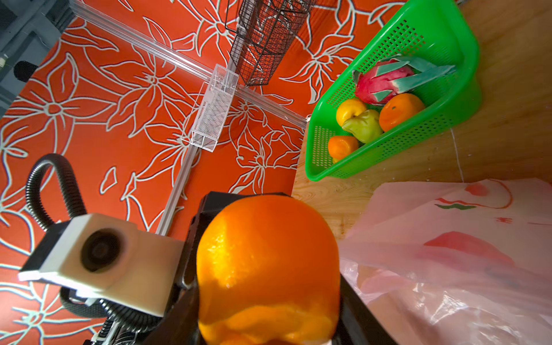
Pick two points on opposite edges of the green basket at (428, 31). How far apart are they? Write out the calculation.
True size ≈ 39.3 cm
Edge pixels: (309, 124), (476, 40)
Size in pixels = √((476 - 309)² + (124 - 40)²) = 187 px
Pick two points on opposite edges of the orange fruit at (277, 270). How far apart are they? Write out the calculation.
True size ≈ 5.6 cm
Edge pixels: (197, 270), (338, 270)
Size in pixels = 338 - 197 = 141 px
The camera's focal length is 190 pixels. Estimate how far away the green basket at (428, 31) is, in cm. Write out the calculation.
Distance from the camera = focal length · true size / size in pixels = 190 · 39.3 / 187 = 39.9 cm
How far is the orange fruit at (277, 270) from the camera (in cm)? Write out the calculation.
Distance from the camera = focal length · true size / size in pixels = 190 · 5.6 / 141 = 7.5 cm
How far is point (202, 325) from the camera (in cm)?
7.1
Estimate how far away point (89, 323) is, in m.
0.549
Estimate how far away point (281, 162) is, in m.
0.867
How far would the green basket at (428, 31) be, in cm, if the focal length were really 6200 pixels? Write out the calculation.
Distance from the camera = focal length · true size / size in pixels = 6200 · 39.3 / 187 = 1303.0 cm
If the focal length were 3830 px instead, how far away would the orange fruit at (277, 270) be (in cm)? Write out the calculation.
Distance from the camera = focal length · true size / size in pixels = 3830 · 5.6 / 141 = 152.1 cm
